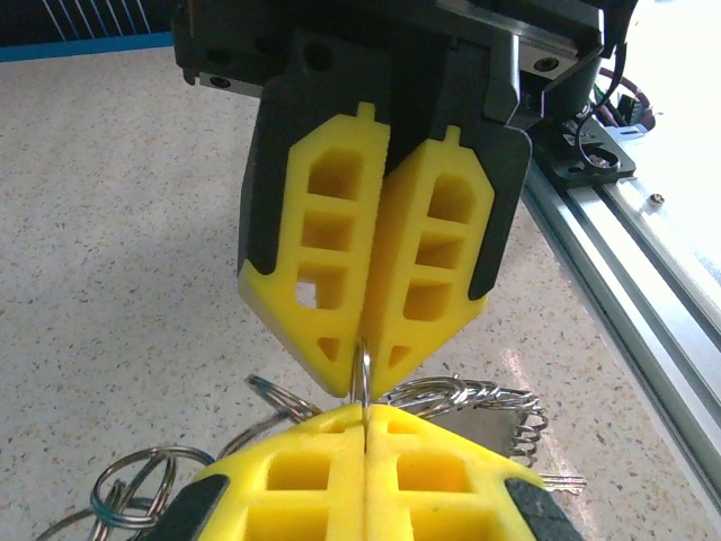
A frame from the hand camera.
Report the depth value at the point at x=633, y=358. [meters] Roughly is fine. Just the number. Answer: 0.25
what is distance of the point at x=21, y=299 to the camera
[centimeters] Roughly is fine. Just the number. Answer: 29
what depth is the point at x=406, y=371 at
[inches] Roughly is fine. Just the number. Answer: 4
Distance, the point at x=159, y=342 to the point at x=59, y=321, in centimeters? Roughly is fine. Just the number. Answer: 7
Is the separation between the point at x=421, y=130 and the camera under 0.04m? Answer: Nope
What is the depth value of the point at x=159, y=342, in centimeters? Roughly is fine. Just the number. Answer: 27
